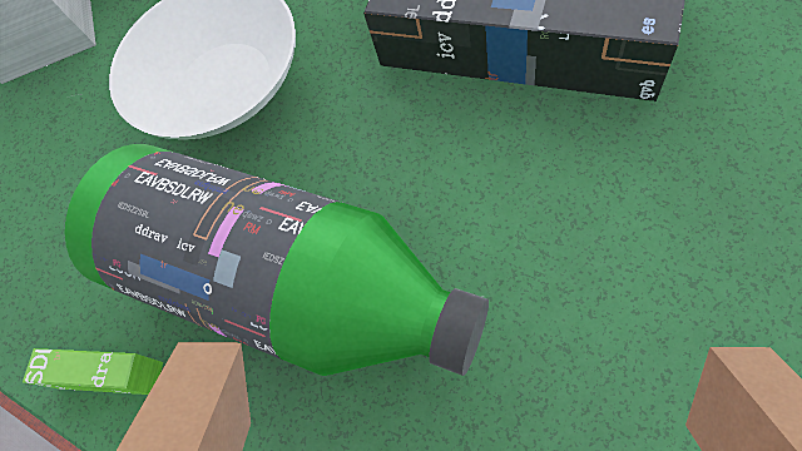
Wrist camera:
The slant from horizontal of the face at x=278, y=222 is 17°.
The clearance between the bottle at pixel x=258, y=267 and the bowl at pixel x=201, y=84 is 1.1 cm.
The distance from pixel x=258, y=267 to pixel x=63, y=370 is 11.9 cm.
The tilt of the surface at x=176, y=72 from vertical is 55°.
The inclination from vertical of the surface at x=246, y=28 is 51°.
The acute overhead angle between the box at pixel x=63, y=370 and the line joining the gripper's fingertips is 4°.
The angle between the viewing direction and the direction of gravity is 26°.
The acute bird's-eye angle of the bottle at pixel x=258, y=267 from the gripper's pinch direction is 22°.
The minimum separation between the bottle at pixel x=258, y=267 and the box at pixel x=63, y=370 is 2.2 cm.
